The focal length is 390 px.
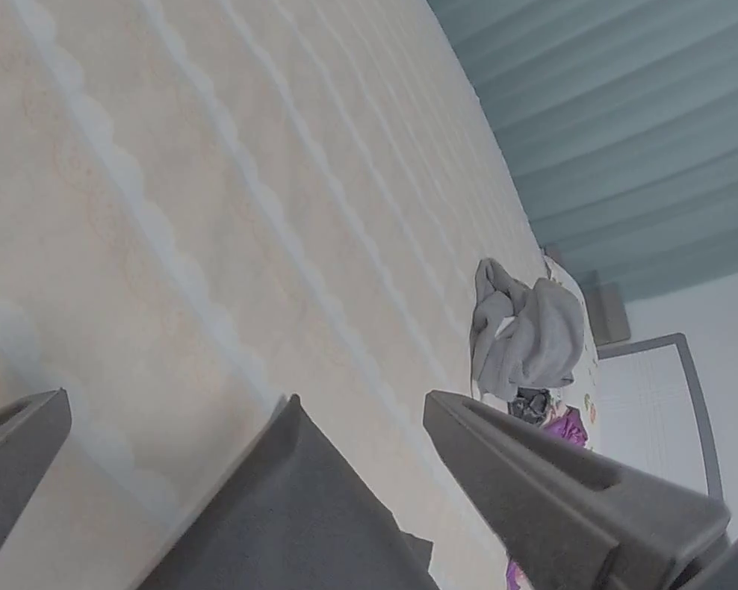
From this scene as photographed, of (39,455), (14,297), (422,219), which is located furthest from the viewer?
(422,219)

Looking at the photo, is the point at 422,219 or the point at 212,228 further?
the point at 422,219

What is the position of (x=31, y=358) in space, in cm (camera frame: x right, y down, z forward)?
(-11.4, 2.9, 10.3)

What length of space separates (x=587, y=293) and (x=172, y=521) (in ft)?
6.147

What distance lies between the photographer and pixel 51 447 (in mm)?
75

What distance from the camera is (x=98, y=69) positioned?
0.130 m

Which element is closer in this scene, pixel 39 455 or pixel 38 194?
pixel 39 455

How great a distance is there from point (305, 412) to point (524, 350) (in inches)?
13.71

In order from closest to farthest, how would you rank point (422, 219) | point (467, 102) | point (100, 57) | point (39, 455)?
point (39, 455) < point (100, 57) < point (422, 219) < point (467, 102)

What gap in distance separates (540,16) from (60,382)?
161.7cm

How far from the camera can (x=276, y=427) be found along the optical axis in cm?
19.1

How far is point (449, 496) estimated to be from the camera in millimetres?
385

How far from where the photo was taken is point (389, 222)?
35.8 cm

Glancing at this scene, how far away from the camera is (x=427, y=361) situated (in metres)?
0.376

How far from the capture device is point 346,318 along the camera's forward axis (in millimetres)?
273

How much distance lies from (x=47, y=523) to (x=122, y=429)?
4.6 centimetres

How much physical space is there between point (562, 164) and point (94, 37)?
163.9 centimetres

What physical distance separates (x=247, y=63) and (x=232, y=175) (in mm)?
94

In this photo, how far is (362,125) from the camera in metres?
0.353

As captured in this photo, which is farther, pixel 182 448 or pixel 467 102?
pixel 467 102

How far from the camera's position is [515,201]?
1.117 m

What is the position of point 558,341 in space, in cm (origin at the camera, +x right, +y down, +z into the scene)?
(25.2, 6.7, 52.3)

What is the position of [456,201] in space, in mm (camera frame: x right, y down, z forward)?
(129, -130, 563)
